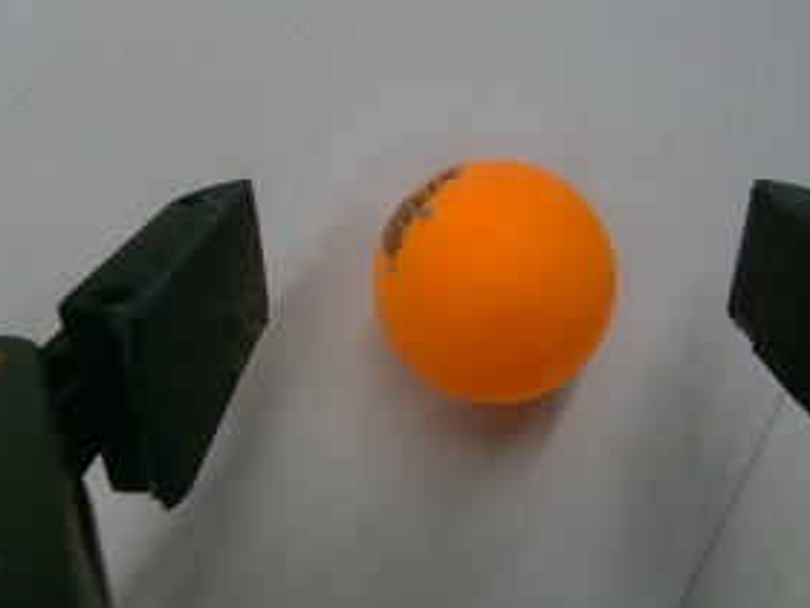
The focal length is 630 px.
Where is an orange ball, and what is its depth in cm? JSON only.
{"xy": [493, 282], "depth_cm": 8.8}
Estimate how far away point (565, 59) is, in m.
0.15
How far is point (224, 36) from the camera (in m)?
0.14
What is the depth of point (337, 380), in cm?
11.5
